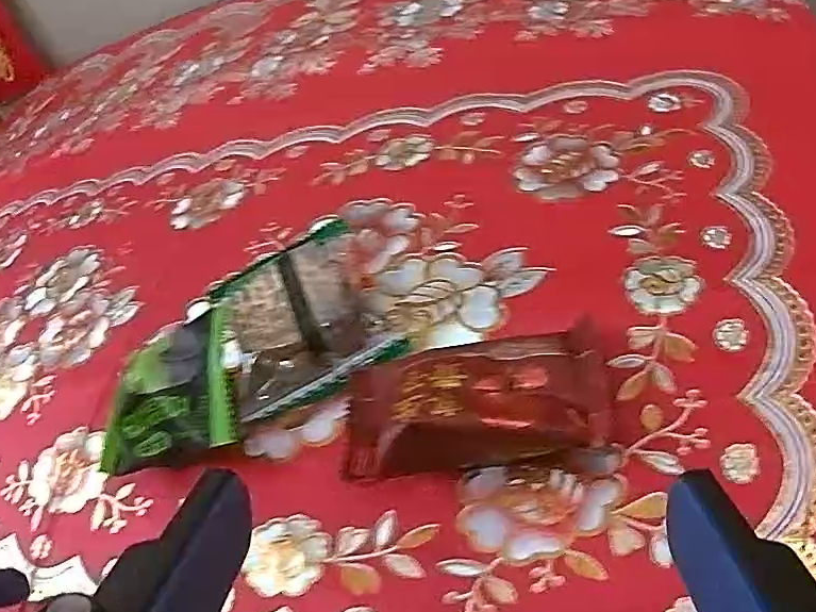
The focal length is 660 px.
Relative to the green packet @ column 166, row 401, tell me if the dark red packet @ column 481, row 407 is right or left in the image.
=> right
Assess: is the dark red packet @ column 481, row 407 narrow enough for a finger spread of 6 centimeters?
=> yes
